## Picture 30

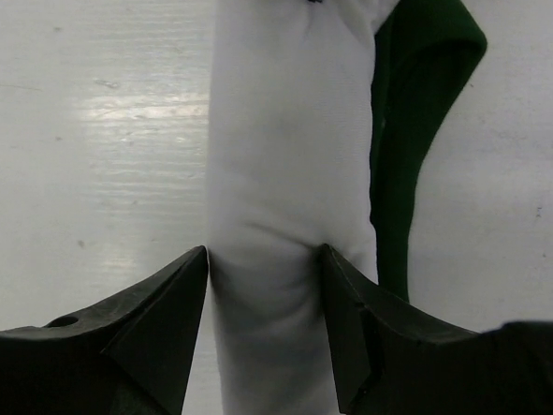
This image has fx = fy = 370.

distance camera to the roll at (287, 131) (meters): 0.150
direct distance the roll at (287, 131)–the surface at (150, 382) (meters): 0.103
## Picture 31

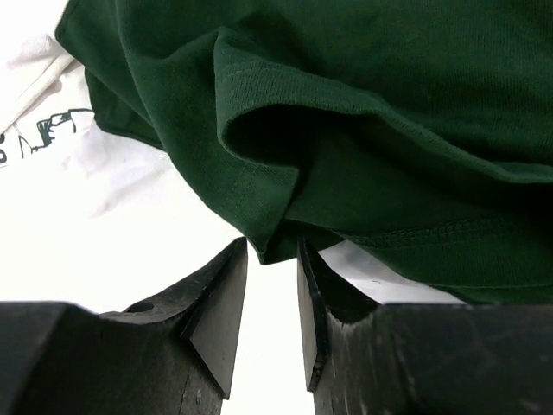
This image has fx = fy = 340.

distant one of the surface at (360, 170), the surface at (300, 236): surface at (300, 236)
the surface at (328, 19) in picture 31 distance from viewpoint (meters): 0.132
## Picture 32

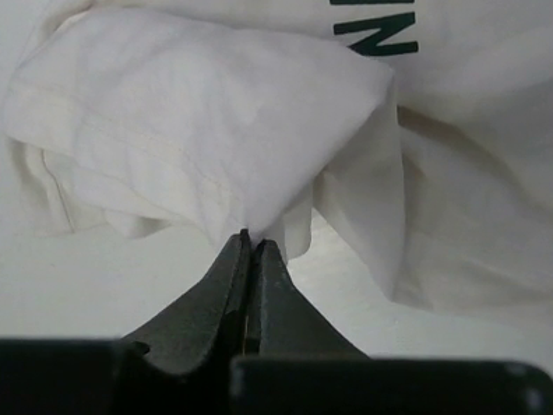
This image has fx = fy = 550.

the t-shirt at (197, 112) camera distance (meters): 0.180
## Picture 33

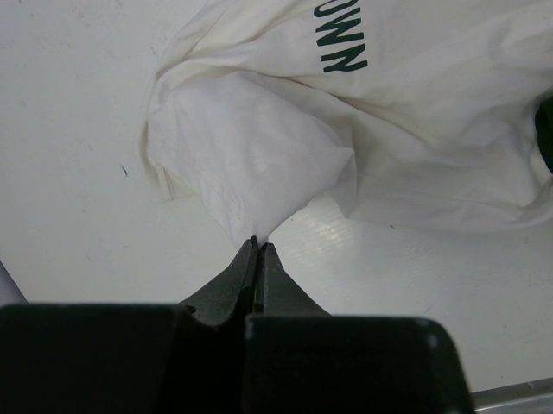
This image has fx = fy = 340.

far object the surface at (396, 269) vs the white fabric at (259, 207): surface at (396, 269)
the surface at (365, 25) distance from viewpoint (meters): 0.209
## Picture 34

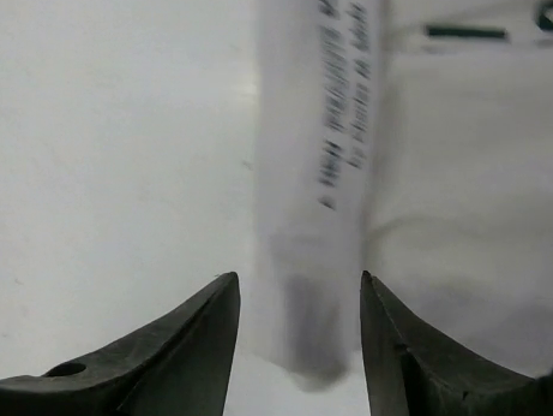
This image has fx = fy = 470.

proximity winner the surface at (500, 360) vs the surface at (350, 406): surface at (500, 360)
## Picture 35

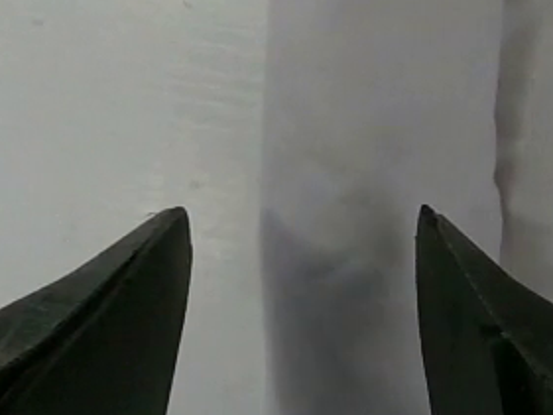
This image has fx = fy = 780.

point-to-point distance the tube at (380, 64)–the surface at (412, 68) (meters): 0.007
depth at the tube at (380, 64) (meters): 0.179
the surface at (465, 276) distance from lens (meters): 0.107
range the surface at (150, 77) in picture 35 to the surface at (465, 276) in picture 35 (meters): 0.119
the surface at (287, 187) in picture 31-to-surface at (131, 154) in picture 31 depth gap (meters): 0.064
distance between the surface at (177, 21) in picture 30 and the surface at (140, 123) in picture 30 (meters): 0.049
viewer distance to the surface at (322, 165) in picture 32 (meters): 0.163
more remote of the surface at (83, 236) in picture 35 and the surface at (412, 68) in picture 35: surface at (83, 236) in picture 35
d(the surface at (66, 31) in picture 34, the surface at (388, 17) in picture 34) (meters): 0.162
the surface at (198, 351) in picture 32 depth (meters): 0.075
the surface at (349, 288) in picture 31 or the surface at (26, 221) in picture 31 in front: surface at (349, 288) in picture 31
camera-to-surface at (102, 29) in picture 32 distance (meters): 0.217
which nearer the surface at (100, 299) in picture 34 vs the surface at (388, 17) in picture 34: surface at (388, 17) in picture 34
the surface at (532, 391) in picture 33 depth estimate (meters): 0.271
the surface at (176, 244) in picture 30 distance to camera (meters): 0.179
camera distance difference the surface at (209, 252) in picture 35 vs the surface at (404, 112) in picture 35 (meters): 0.027
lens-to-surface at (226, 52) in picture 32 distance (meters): 0.178
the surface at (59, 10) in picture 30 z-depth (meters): 0.165
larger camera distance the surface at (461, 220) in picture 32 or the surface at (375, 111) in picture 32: surface at (461, 220) in picture 32
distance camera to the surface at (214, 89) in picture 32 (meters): 0.176
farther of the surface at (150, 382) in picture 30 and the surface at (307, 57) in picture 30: surface at (307, 57) in picture 30
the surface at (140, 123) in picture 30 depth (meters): 0.171
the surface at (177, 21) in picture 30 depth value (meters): 0.165
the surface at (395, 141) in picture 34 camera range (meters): 0.188
